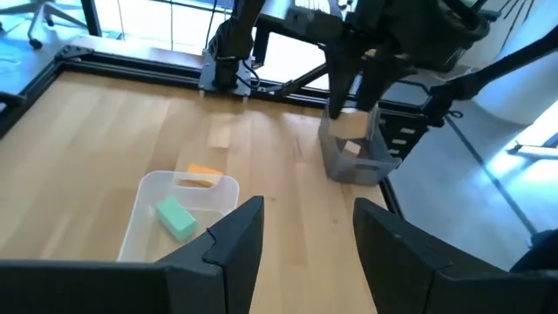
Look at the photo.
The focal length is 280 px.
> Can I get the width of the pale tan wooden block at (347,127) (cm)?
roughly 4.2 cm
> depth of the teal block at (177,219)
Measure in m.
roughly 0.418 m
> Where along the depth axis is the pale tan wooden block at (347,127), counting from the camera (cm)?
roughly 31.2 cm
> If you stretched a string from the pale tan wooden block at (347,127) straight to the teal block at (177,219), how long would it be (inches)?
roughly 11.0 in
